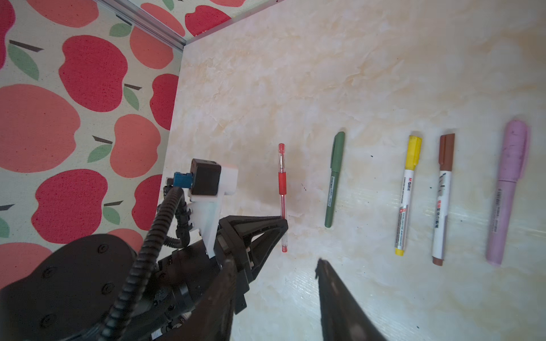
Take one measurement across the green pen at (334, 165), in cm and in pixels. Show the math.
Real size: about 13.8 cm
Edges: (327, 227), (339, 132)
Size in pixels = sqrt((339 - 327)^2 + (227 - 132)^2) = 96 px
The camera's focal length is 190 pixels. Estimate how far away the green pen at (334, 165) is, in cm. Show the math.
Depth = focal length * real size / size in pixels = 190 * 13.8 / 96 = 27.3 cm
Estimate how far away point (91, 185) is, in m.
0.534
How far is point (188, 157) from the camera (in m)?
0.548
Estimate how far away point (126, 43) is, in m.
0.572
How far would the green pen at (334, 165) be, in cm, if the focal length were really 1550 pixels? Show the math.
Depth = focal length * real size / size in pixels = 1550 * 13.8 / 96 = 222.8 cm
